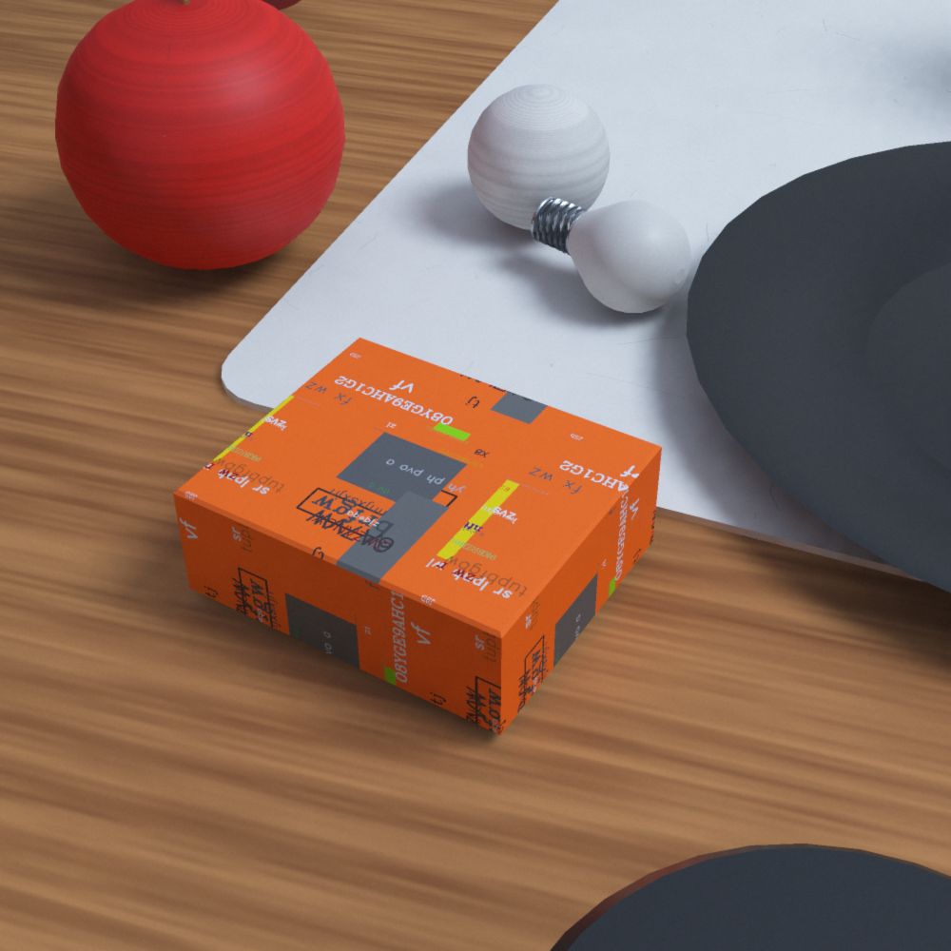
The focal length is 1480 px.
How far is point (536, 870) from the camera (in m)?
0.278
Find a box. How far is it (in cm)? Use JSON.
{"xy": [422, 527], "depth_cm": 30.4}
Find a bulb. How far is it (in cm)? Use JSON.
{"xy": [619, 249], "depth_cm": 39.8}
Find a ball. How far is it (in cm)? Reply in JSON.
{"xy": [536, 152], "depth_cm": 42.3}
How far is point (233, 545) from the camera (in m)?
0.313
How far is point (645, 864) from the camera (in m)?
0.279
